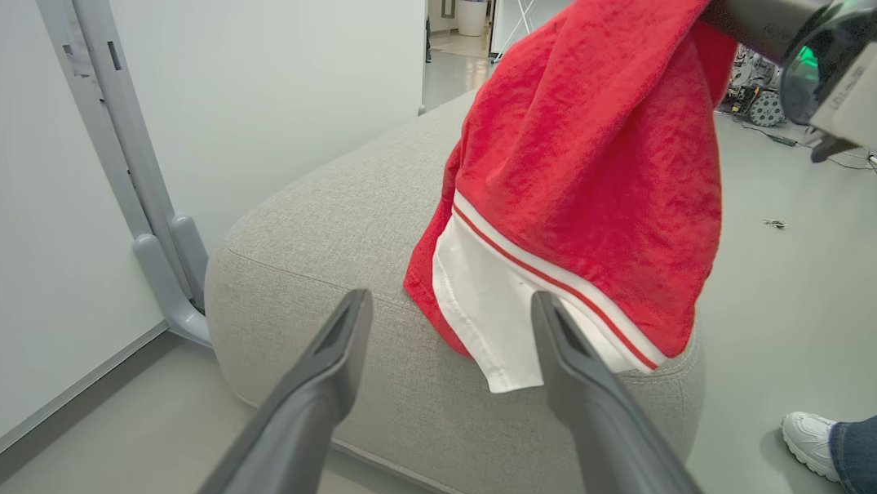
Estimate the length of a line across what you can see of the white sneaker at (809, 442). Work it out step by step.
Physical size ≈ 9.2 cm
Endpoints: (807, 412), (811, 470)
Size in pixels = √((811 − 807)² + (470 − 412)²) = 58 px
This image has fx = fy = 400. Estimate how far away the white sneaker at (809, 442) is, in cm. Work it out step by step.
Distance = focal length × physical size / size in pixels = 400 × 9.2 / 58 = 63.4 cm
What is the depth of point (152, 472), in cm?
54.0
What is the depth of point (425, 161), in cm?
57.9
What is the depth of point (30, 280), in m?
0.48
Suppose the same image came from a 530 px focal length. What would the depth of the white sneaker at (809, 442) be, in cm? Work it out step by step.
Distance = focal length × physical size / size in pixels = 530 × 9.2 / 58 = 84.1 cm
